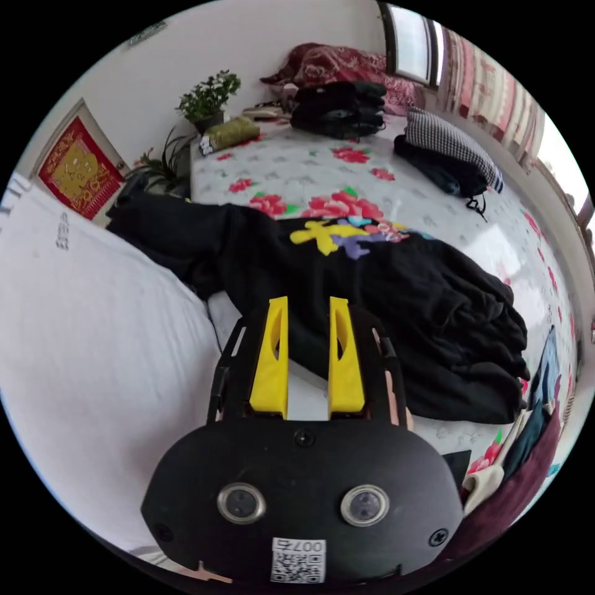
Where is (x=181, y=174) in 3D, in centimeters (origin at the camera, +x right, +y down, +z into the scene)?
(-111.6, -122.8, 116.5)

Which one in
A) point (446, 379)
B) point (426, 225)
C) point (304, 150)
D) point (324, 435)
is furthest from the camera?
point (304, 150)

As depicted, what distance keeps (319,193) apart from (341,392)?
0.549 metres

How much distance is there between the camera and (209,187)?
52.3cm

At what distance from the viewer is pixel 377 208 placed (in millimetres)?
431

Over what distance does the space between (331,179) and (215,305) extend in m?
0.527

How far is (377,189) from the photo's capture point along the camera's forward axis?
460 millimetres

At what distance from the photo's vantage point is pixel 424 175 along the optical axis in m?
0.470

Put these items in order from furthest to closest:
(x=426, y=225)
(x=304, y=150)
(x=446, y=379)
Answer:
(x=304, y=150) → (x=426, y=225) → (x=446, y=379)

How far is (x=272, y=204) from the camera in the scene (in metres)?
0.462

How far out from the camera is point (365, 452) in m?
0.038

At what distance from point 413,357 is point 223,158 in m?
1.019

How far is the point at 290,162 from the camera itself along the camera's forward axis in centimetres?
54.1

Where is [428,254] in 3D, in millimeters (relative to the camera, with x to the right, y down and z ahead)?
(305, -112, 328)

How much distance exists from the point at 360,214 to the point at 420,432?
1.738 feet

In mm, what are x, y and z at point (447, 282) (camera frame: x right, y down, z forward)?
(329, -45, 295)

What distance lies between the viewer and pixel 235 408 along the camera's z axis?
0.189 feet

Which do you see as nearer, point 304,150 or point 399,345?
point 399,345

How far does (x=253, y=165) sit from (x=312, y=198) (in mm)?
338

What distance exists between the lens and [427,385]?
23.1 centimetres

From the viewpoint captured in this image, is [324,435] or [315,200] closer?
[324,435]

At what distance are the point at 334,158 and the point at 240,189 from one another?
0.391 m

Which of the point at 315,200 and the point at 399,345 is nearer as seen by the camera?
the point at 399,345
